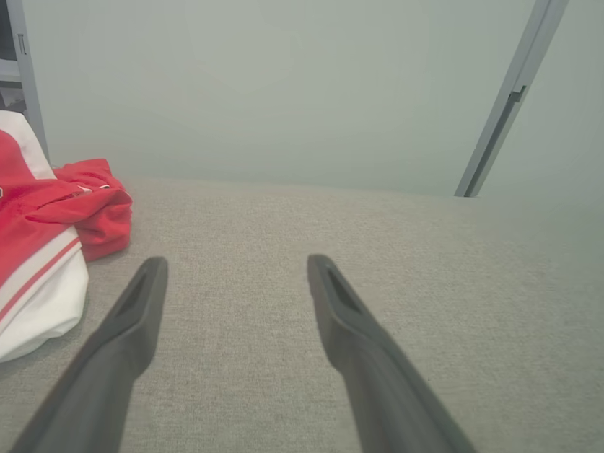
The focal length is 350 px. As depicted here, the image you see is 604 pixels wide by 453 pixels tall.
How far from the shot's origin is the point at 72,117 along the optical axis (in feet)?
2.251

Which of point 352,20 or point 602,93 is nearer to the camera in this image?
point 352,20

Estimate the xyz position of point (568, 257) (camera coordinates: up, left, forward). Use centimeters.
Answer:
(-3.6, -29.8, 44.2)

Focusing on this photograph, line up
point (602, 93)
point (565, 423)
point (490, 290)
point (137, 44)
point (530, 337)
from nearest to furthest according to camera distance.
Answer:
point (565, 423)
point (530, 337)
point (490, 290)
point (137, 44)
point (602, 93)

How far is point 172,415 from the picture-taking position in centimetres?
19.2

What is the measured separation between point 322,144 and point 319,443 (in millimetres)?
695

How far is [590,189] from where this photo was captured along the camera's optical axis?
102.5 centimetres

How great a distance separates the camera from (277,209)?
1.396 ft

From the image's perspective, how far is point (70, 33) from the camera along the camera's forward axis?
2.008ft

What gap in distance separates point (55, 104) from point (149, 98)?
7.85 inches

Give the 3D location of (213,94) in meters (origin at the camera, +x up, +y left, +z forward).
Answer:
(0.270, 0.180, 0.720)

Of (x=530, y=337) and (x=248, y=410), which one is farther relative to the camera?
(x=530, y=337)

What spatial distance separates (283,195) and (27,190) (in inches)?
11.55

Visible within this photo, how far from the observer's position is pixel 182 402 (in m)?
0.199

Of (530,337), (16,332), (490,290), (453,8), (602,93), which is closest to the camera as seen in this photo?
(16,332)

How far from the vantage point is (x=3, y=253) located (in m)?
0.197

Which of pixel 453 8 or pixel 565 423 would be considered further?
pixel 453 8

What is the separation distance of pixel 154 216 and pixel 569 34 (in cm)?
90.7

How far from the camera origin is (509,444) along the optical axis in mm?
227

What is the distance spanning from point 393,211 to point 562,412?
0.271 m

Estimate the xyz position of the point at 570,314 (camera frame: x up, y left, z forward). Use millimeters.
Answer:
(-79, -235, 343)

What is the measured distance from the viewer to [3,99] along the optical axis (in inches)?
50.35

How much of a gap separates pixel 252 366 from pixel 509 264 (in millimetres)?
304
